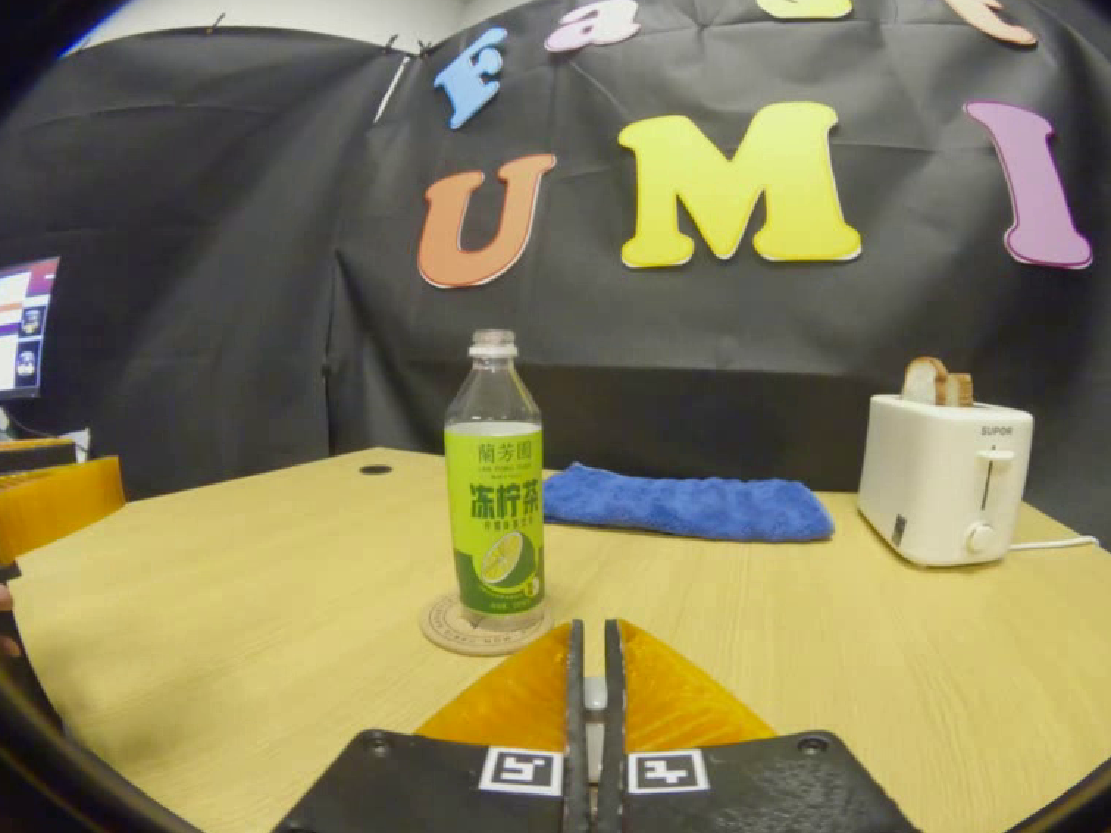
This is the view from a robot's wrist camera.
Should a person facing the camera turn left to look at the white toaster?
yes
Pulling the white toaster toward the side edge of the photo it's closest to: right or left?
right
